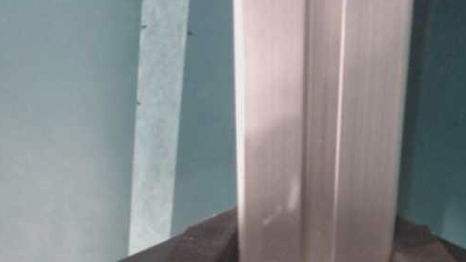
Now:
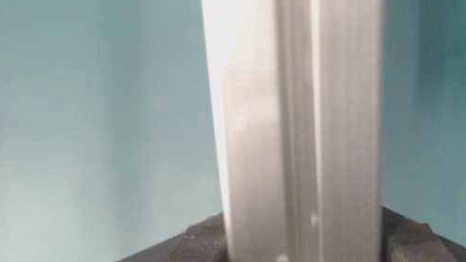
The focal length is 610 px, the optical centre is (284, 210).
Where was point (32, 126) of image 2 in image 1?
out of view
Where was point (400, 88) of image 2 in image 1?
[436, 217]
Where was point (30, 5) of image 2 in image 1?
out of view
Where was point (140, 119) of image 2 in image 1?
out of view
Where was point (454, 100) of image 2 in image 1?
out of view
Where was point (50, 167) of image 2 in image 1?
out of view
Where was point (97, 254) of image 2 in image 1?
out of view
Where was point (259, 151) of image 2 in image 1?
moved
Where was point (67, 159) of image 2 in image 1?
out of view
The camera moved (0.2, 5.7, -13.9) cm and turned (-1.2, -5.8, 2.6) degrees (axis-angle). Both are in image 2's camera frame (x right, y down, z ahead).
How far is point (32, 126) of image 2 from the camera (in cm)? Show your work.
Match in image 1: out of view, so can't triangulate
Depth: about 32.6 cm
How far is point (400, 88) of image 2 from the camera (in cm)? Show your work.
Match in image 1: (436, 217)
Lens distortion: small
Corrected for the turn = (436, 217) rotated by (1.2, 5.8, -2.6) degrees = (503, 196)
Disparity in y = 196 - 88 = 108 px
Pixels from centre = 196 - 210 = -14 px
Depth = (focal length * move down - pixels from centre * move ahead) / disparity = (610 * 5.7 - (-14) * (-13.9)) / 108 = (3477 - 194.6) / 108 = 3282.4 / 108 = 30.4 cm
